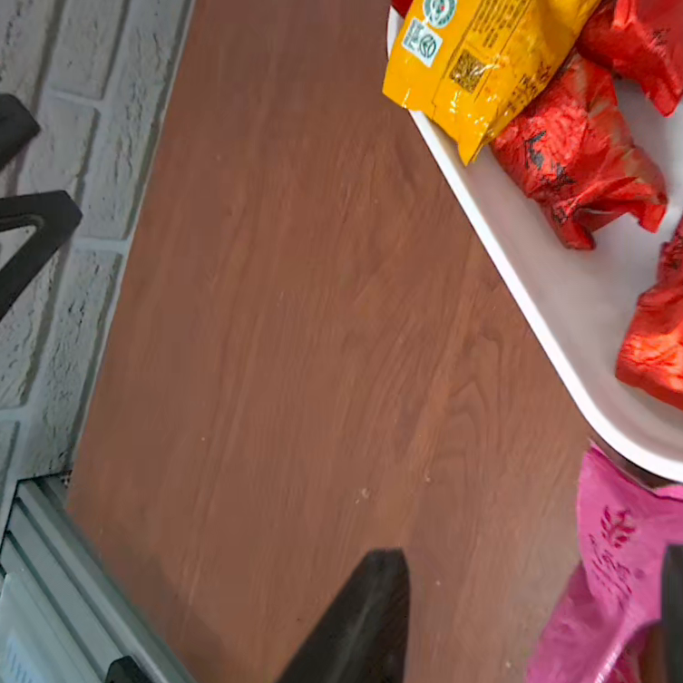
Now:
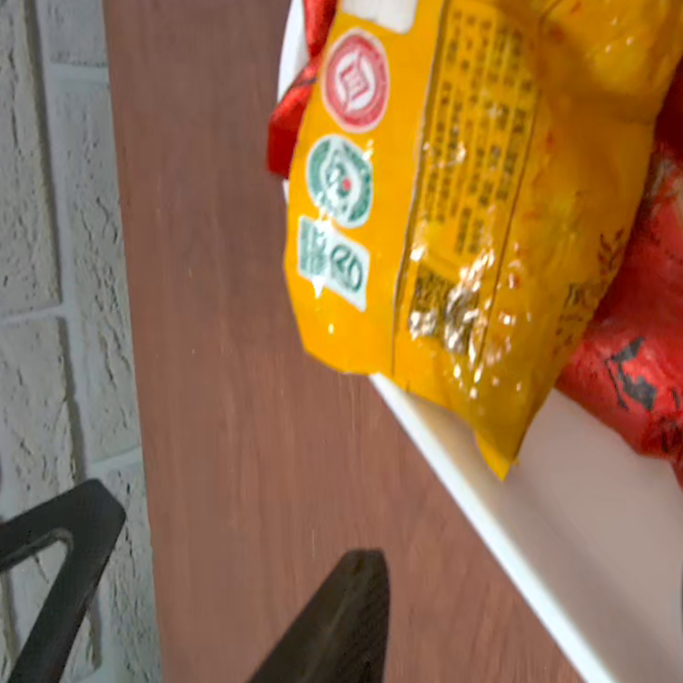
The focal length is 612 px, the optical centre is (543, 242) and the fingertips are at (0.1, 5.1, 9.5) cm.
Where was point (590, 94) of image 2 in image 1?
[553, 6]
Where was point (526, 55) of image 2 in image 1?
out of view
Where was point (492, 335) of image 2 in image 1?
[485, 86]
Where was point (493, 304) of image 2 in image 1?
[490, 73]
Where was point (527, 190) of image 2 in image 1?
[519, 28]
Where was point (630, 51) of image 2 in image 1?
out of view
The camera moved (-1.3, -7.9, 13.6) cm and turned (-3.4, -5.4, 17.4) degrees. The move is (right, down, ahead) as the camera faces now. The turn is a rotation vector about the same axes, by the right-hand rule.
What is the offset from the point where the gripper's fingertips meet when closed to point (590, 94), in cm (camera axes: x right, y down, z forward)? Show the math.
Match in image 1: (553, 6)
Lens distortion: small, but non-square pixels can throw off triangulation
Depth by eye ≈ 9.8 cm
Right of the camera ≈ 0.8 cm
Down from the camera ≈ -2.2 cm
From the fingertips = (right, down, depth) - fingertips = (0.8, -2.2, 9.8) - (0.1, 5.1, 9.5) = (0.7, -7.3, 0.3) cm
Would the fingertips close on that exact spot? no
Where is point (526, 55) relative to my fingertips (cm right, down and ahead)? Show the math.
Match in image 1: out of view, so can't triangulate
Depth by eye ≈ 9.3 cm
Right of the camera ≈ -0.3 cm
Down from the camera ≈ -2.7 cm
From the fingertips = (right, down, depth) - fingertips = (-0.3, -2.7, 9.3) - (0.1, 5.1, 9.5) = (-0.4, -7.8, -0.2) cm
Would the fingertips close on that exact spot? no
